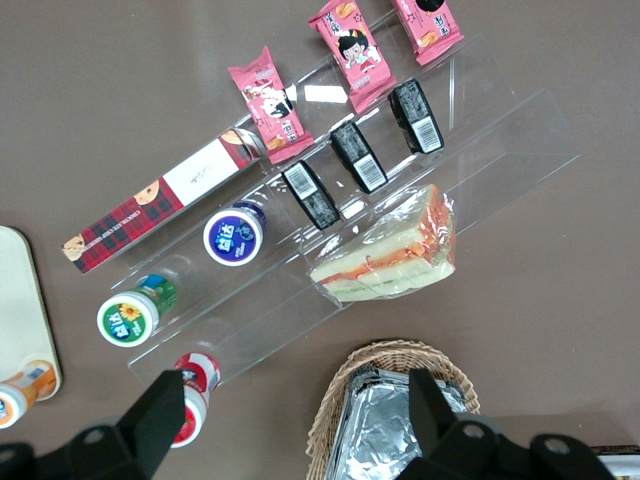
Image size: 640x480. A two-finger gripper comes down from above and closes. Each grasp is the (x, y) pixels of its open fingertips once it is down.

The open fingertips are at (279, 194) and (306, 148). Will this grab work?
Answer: Yes

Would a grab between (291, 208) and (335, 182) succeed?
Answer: Yes

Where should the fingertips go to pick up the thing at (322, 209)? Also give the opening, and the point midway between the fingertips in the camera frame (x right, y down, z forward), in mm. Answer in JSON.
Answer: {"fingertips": [[292, 206], [332, 179]], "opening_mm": 53, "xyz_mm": [-13, -51, 418]}

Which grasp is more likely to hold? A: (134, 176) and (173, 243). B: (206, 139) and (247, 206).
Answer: A

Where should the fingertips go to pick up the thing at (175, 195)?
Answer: [[149, 179], [182, 223]]

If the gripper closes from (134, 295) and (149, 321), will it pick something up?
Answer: No

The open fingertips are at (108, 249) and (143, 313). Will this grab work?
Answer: No

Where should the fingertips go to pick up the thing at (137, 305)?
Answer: [[113, 284], [162, 336]]

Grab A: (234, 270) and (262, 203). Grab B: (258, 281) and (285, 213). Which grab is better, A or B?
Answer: A

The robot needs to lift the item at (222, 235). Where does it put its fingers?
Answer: [[212, 205], [263, 260]]

